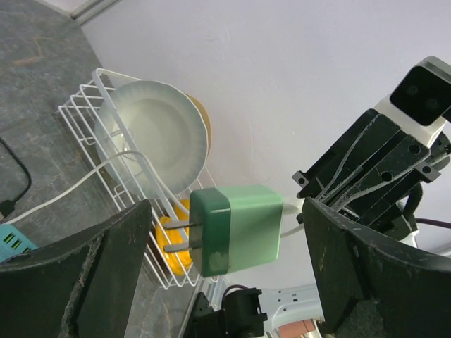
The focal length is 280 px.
To stack the plug at column 234, row 225 on top of the teal power strip at column 15, row 244, which way across the picture must the plug at column 234, row 225 be moved, right or left? -> left
Suppose someone exchanges the positions of the teal power strip at column 15, row 244 and the plug at column 234, row 225; where would the plug at column 234, row 225 sit relative to the teal power strip at column 15, row 244 in the photo, left or right? -> left
Would a stick that only spans the distance from the camera to the plug at column 234, row 225 be long enough to touch the teal power strip at column 15, row 244 from the camera? -> no
Does `assert z(the teal power strip at column 15, row 244) >= z(the plug at column 234, row 225)` pass, with z the distance along the camera's optical axis? -> yes
